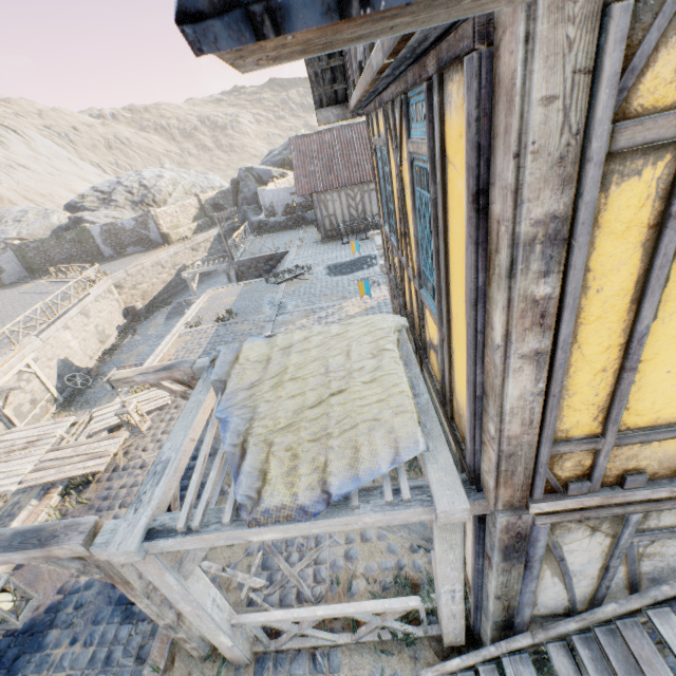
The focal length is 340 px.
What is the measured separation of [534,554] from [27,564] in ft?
28.1

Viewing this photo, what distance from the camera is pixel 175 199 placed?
3828cm

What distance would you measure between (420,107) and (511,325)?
1779 millimetres

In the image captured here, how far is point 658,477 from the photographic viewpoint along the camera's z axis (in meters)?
2.40

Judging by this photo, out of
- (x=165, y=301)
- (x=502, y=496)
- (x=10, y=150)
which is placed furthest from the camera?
(x=10, y=150)

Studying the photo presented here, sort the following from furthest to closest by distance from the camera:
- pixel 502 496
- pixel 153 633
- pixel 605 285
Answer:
pixel 153 633 → pixel 502 496 → pixel 605 285

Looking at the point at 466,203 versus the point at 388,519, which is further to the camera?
the point at 388,519

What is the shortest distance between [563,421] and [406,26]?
2.19m

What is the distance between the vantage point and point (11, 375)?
14828mm

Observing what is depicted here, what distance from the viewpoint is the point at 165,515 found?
311 cm

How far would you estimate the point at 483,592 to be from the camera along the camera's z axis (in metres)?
3.59

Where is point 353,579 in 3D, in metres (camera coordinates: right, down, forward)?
(0.22, 3.46, 4.85)

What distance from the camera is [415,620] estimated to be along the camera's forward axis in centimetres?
448

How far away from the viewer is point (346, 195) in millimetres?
20531

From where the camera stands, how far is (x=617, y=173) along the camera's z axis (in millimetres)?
1391

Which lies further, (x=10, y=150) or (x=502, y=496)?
(x=10, y=150)

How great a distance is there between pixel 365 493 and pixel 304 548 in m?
3.49

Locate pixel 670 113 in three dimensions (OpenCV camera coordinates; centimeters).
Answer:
(124, -84, 126)

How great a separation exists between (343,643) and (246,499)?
3053mm

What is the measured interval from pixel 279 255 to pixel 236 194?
20593 mm

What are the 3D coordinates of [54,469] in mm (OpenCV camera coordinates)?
(-6693, 3103, 7977)

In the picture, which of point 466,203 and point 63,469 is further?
point 63,469

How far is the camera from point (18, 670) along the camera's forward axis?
4891mm
